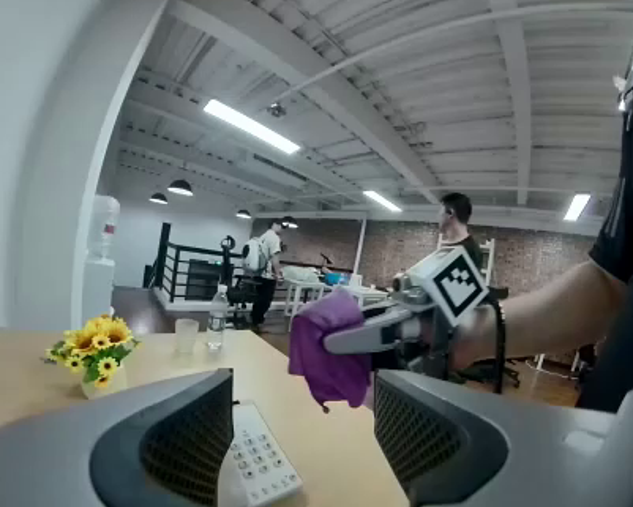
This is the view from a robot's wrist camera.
Q1. Say which is nearer to the lens: pixel (300,71) or pixel (204,469). Reply in plain English.
A1. Looks like pixel (204,469).

Q2. If I'm looking through this camera, how far away is pixel (408,469)? Reply in plain English.
A2. Somewhere near 0.06 meters.

Q3. What distance separates pixel (182,353) from the camera? Reply in plain English.
A3. Somewhere near 0.69 meters.

